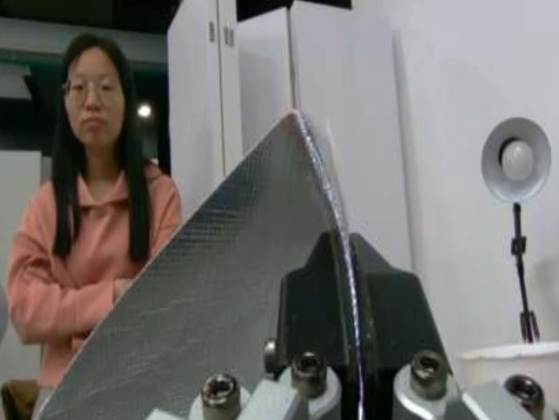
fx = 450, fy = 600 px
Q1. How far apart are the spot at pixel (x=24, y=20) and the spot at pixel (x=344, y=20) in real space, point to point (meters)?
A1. 3.71 meters.

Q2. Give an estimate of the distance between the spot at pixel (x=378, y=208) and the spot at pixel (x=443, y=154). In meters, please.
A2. 0.27 meters.

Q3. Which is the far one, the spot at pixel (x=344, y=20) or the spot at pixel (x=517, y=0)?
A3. The spot at pixel (x=344, y=20).

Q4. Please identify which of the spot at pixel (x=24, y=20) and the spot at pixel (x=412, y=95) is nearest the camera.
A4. The spot at pixel (x=412, y=95).

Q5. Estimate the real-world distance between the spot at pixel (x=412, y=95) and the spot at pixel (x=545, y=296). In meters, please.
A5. 0.75 meters.

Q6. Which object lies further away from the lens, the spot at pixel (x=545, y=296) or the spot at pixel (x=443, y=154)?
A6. The spot at pixel (x=443, y=154).

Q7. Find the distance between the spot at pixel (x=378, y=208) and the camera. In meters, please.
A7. 1.61 meters.

